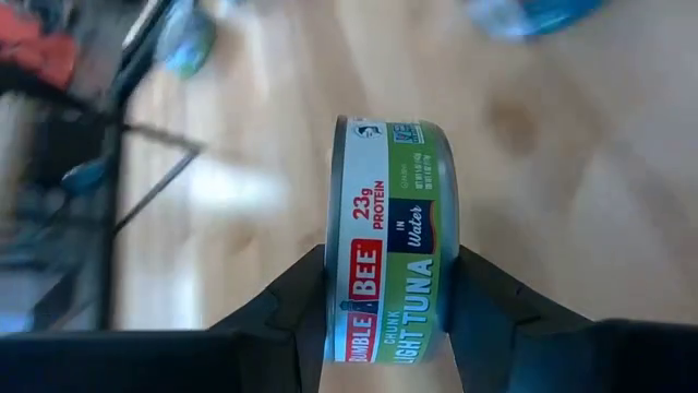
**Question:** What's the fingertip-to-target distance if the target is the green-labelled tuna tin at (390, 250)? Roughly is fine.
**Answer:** 3 cm

